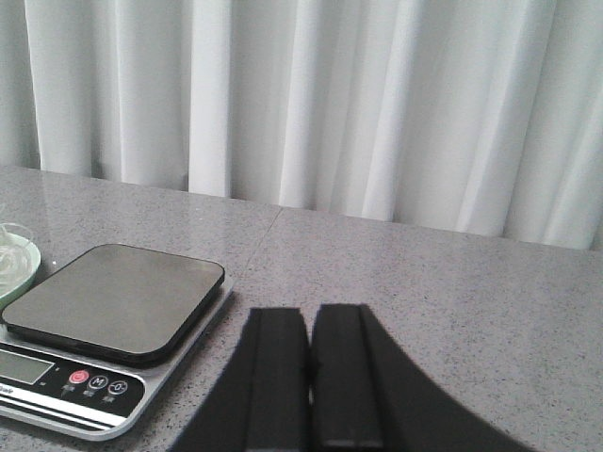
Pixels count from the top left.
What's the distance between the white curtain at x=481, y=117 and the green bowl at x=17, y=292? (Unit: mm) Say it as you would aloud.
Six hundred millimetres.

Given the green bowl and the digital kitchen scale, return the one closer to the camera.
The digital kitchen scale.

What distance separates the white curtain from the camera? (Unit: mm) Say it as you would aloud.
Six hundred fifty-nine millimetres.

